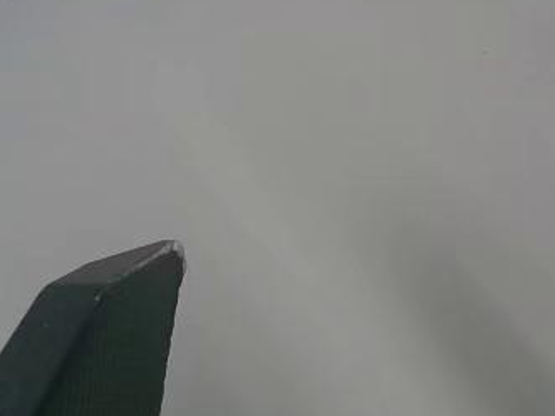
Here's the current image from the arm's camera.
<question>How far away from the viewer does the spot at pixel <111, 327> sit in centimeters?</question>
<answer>8 centimetres.</answer>
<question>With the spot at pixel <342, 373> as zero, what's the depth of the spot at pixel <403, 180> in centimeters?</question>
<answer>2 centimetres.</answer>
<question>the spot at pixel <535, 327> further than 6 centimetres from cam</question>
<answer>Yep.</answer>
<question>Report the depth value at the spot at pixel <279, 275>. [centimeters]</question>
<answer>17 centimetres.</answer>
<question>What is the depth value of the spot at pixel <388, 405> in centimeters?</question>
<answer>15 centimetres.</answer>
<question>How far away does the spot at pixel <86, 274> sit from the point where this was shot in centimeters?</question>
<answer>8 centimetres.</answer>
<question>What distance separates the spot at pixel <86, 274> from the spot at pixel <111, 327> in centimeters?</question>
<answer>1 centimetre.</answer>
